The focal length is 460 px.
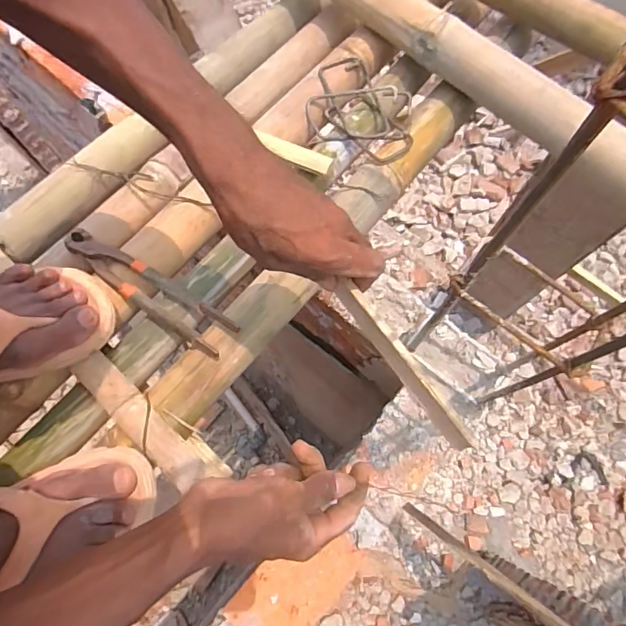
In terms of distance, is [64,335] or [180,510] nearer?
[180,510]

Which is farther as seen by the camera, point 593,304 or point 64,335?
point 593,304

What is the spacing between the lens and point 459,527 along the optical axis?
2.156 meters

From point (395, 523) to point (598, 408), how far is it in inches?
47.11

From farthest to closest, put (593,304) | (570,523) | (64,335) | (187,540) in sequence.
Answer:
(593,304), (570,523), (64,335), (187,540)

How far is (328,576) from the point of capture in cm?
49.1

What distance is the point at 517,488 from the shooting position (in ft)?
7.342

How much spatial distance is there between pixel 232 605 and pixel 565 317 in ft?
8.378

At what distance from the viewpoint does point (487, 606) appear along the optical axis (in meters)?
2.051

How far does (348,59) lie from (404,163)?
16.2 cm

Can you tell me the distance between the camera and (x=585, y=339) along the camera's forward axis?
2.351 meters

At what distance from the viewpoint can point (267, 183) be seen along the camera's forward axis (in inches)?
11.91

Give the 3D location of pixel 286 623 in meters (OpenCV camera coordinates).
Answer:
(-0.028, 0.329, 0.485)

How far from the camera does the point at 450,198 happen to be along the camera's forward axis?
9.133 feet

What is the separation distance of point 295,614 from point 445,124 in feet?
1.941

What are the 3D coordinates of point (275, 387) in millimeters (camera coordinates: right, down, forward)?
(-191, 381, 2348)

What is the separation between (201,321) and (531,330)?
239.7 centimetres

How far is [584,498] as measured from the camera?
2.221 m

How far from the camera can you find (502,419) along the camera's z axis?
7.634ft

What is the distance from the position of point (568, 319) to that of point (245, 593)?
2559 millimetres

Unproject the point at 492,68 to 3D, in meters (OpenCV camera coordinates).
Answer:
(0.205, -0.279, 0.517)

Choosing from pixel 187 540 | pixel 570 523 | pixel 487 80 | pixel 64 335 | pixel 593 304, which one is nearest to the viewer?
pixel 187 540
